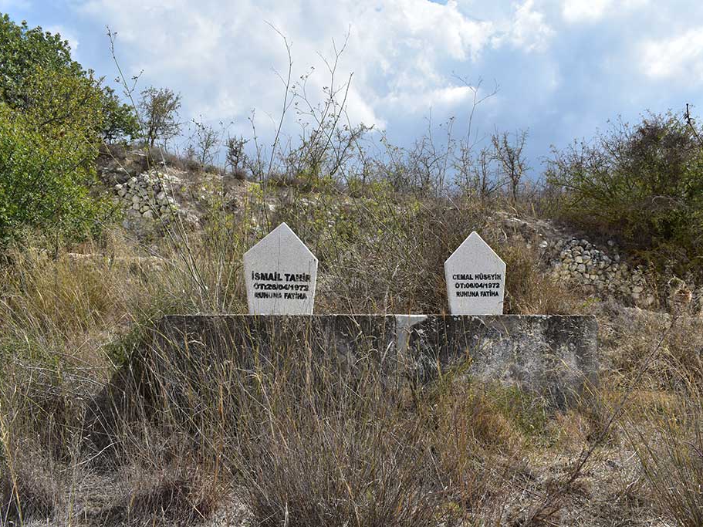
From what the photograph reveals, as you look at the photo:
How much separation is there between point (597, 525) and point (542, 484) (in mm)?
350

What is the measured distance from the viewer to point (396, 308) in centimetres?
498

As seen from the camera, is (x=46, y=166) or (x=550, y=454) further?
(x=46, y=166)

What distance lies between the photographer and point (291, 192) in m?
5.55

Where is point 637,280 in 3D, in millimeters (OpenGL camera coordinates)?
(4672, -277, -9620)

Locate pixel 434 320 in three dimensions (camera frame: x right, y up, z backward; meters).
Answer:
(0.58, -0.40, -4.14)

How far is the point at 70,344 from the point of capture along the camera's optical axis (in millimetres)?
4307

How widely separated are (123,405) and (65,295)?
2249 millimetres

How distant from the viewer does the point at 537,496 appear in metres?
2.69

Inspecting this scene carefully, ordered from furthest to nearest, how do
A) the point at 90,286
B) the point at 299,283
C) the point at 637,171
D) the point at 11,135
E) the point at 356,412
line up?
the point at 637,171 > the point at 11,135 > the point at 90,286 > the point at 299,283 > the point at 356,412

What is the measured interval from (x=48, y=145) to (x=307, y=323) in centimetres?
676

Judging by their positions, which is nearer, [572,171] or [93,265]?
[93,265]

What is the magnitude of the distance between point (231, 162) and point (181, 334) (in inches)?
98.7

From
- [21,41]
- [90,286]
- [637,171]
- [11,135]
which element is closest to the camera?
[90,286]

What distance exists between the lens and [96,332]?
472cm

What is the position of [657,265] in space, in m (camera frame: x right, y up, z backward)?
(5.16, -0.03, -9.96)

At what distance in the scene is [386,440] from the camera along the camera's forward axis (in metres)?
2.29

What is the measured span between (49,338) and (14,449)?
6.19 feet

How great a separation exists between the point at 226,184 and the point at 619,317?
27.5 ft

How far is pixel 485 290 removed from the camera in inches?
185

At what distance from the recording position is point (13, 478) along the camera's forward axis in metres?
2.37

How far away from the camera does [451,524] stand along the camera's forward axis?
234cm

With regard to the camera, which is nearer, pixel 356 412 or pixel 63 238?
pixel 356 412
